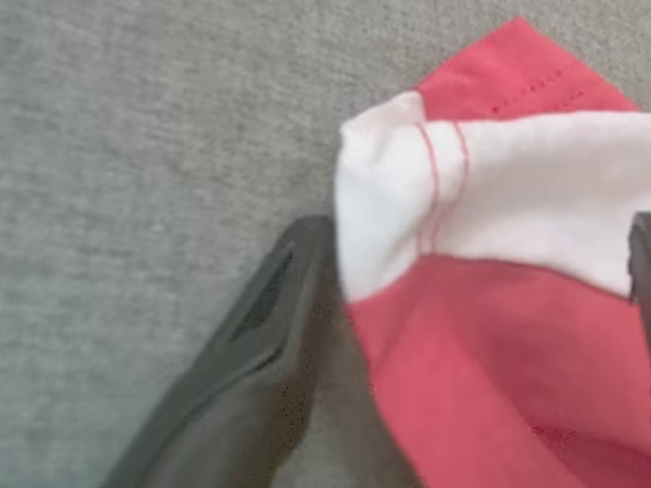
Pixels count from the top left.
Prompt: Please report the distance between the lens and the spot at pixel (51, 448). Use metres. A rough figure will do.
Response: The camera is 0.08 metres from the spot at pixel (51, 448).

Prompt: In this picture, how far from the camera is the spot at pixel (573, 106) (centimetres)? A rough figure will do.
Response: It's roughly 13 centimetres from the lens.

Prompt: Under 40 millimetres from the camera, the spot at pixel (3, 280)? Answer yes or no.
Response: no

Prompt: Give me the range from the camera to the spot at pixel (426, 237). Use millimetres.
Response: About 108 millimetres from the camera.

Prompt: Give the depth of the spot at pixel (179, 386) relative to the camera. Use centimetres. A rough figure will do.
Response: About 8 centimetres.

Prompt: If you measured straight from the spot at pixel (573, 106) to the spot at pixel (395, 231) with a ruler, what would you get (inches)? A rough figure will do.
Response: Estimated: 2 inches.

